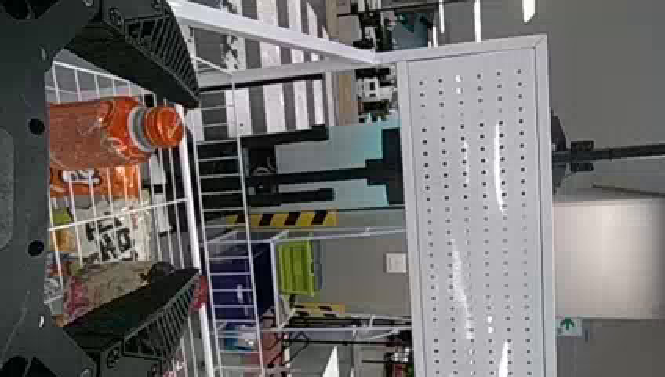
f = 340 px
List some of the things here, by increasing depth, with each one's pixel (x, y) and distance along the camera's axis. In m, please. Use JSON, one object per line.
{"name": "orange plastic bottle", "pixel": [118, 131], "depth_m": 0.300}
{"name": "snack package", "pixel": [94, 285], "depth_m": 0.324}
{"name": "snack package", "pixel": [116, 181], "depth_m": 0.485}
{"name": "snack package", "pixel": [107, 233], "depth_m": 0.516}
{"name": "green plastic basket", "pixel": [297, 266], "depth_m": 1.964}

